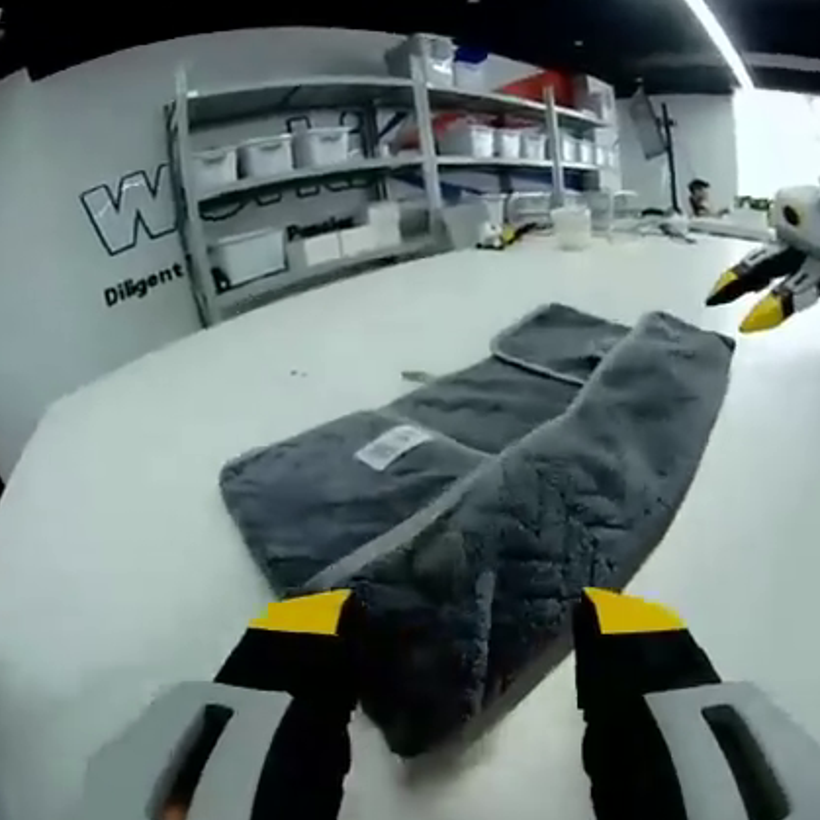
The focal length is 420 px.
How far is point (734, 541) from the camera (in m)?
0.181
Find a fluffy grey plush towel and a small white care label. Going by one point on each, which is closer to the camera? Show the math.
Fluffy grey plush towel: pixel (496, 484), depth ≈ 17.8 cm
Small white care label: pixel (392, 447), depth ≈ 28.9 cm
Depths: 17.8 < 28.9
Answer: fluffy grey plush towel
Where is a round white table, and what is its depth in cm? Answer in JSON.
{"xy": [124, 533], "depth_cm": 23.3}
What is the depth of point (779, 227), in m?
0.309
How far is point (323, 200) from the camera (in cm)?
256.6
